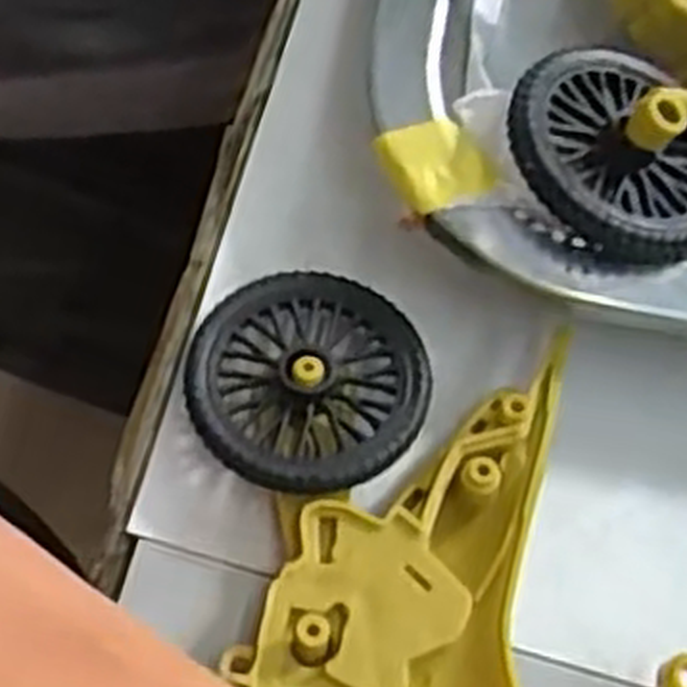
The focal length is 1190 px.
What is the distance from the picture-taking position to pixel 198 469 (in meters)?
0.192

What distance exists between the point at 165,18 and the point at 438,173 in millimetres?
282

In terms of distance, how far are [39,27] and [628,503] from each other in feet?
1.104

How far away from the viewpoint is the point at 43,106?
49.8 cm

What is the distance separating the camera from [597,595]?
19.4cm

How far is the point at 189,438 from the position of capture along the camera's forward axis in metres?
0.193

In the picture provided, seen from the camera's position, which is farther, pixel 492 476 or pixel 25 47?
pixel 25 47

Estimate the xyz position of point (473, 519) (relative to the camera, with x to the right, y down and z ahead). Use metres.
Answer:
(0.020, 0.027, 0.188)

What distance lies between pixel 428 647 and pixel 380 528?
0.019 m

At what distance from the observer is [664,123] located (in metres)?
0.187

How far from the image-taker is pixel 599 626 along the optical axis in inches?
7.54

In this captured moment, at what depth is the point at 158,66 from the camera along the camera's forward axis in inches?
18.54

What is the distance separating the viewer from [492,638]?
17.4 centimetres

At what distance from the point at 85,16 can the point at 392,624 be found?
1.096 ft

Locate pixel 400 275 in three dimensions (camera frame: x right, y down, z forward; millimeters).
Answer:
(9, -11, 201)

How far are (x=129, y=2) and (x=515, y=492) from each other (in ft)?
1.024

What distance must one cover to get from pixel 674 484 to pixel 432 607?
0.051 metres

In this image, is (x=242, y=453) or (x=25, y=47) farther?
(x=25, y=47)

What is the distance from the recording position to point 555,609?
0.191 meters

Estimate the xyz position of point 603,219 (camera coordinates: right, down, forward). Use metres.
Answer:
(0.038, -0.018, 0.184)
